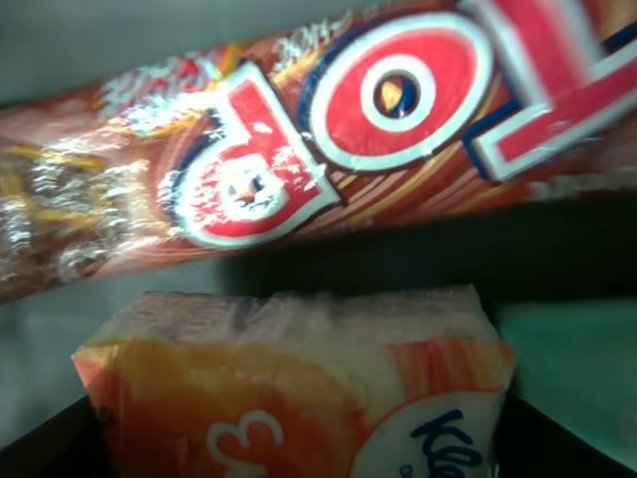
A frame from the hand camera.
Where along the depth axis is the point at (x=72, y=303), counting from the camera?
about 120 millimeters
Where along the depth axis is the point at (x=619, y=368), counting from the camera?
about 91 millimeters
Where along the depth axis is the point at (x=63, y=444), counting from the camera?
about 64 millimeters
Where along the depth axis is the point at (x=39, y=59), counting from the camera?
about 100 millimeters
